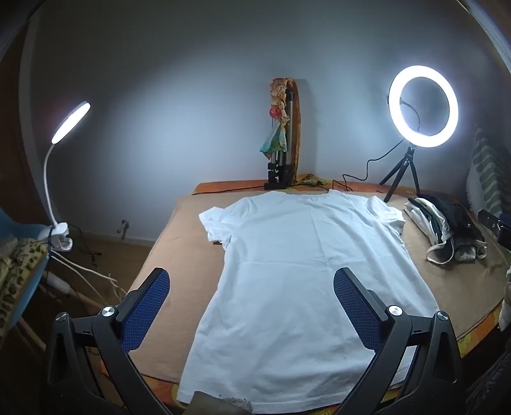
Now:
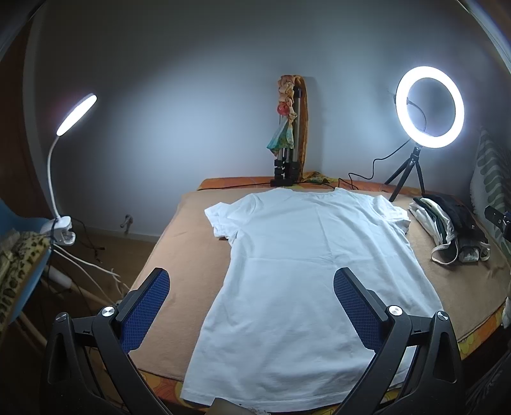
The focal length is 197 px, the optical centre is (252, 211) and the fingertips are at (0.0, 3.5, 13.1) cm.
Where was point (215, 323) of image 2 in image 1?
[209, 326]
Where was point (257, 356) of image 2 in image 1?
[251, 358]
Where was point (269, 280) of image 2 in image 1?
[262, 284]
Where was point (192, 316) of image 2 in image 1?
[186, 320]
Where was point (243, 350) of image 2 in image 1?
[237, 353]
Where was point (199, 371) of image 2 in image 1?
[194, 373]
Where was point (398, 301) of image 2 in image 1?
[393, 302]
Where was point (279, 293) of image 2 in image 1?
[273, 296]
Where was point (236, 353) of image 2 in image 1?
[231, 356]
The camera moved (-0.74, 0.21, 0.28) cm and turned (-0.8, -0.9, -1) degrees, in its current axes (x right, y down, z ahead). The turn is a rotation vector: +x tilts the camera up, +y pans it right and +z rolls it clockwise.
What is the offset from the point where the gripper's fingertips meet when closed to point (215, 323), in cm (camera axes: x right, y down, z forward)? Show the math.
Match in image 1: (209, 326)
Lens distortion: too large to triangulate
Depth ≈ 23.1 cm
Right of the camera ≈ -5.0 cm
Down from the camera ≈ 15.0 cm
Offset = (right, down, depth) − fingertips = (-5.0, 15.0, 23.1) − (0.0, 3.5, 13.1) = (-5.0, 11.5, 10.0) cm
Between the fingers? no
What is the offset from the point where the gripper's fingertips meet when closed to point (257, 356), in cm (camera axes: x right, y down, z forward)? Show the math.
Match in image 1: (251, 358)
Lens distortion: too large to triangulate
Depth ≈ 18.9 cm
Right of the camera ≈ 0.6 cm
Down from the camera ≈ 17.3 cm
Offset = (right, down, depth) − fingertips = (0.6, 17.3, 18.9) − (0.0, 3.5, 13.1) = (0.6, 13.8, 5.8) cm
Between the fingers? no
